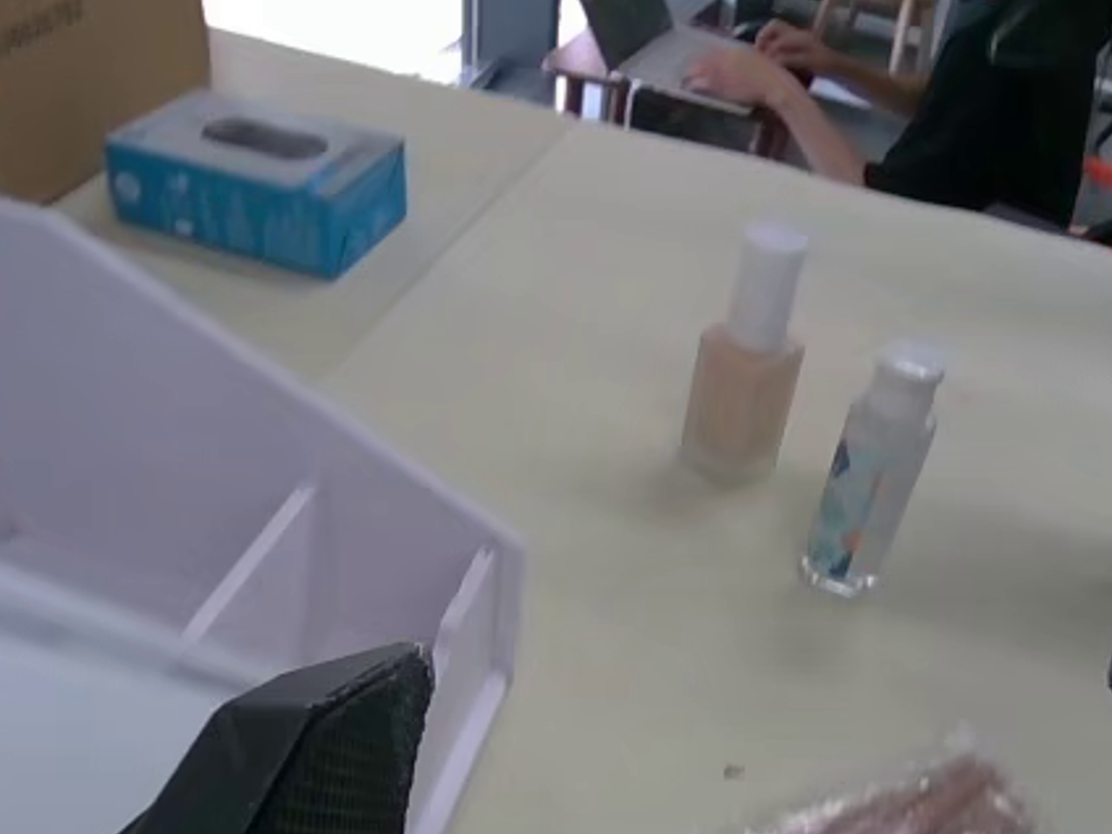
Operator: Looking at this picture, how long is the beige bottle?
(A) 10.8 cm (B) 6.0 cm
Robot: A
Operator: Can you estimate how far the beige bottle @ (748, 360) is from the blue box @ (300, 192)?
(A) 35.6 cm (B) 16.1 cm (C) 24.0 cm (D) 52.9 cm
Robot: C
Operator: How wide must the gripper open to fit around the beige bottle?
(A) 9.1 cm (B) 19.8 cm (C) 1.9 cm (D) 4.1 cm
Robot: D
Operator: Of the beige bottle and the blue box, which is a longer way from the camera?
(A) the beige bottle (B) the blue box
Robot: B
